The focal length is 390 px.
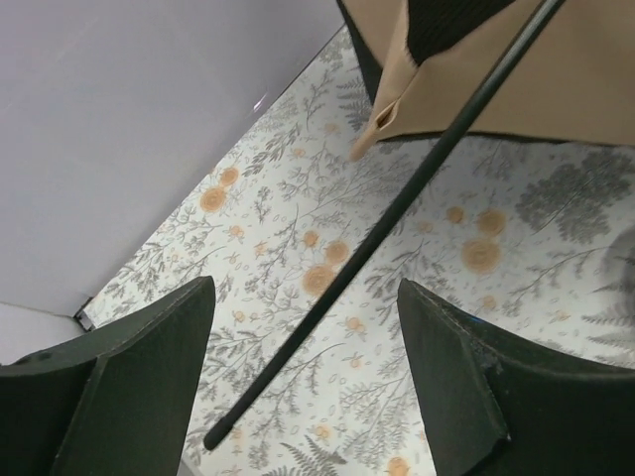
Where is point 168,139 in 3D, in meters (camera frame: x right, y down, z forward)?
(-0.187, -0.135, 0.511)

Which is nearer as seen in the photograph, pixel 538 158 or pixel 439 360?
pixel 439 360

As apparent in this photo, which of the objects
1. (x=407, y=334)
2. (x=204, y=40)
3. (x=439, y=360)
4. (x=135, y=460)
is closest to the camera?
(x=135, y=460)

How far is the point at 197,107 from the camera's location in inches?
20.40

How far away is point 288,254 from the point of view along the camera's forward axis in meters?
0.488

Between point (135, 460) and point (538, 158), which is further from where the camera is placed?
point (538, 158)

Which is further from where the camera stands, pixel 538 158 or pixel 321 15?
pixel 321 15

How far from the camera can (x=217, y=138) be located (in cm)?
56.9

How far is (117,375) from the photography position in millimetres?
76

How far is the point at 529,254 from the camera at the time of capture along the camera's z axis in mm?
409

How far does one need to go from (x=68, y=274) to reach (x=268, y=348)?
289mm

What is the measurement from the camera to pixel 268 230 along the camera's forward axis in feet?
1.667

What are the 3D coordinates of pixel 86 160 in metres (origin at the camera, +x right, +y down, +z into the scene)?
(-0.258, -0.094, 0.446)

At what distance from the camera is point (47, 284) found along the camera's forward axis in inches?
19.42

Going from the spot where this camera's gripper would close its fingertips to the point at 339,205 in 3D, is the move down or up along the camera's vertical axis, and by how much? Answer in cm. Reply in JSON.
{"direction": "up", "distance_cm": 6.3}

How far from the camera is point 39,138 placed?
0.397 m

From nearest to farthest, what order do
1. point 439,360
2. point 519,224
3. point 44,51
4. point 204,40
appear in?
point 439,360 → point 44,51 → point 519,224 → point 204,40

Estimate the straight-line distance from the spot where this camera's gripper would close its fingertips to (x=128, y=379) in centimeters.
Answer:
7.9

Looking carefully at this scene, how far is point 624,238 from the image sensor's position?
0.389 m

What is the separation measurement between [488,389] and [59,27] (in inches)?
17.89

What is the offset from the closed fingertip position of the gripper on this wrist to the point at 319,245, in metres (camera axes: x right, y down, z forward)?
(0.014, -0.013, 0.331)

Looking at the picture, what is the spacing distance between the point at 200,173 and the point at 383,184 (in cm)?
27.0

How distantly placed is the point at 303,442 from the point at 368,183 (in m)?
0.307

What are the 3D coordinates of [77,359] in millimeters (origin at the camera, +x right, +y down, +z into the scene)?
(-44, 22, 72)

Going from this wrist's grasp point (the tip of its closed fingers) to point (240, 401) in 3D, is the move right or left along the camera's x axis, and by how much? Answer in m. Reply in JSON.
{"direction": "left", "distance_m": 0.028}

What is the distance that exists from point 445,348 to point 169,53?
47.3 centimetres

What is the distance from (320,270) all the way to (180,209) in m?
0.237
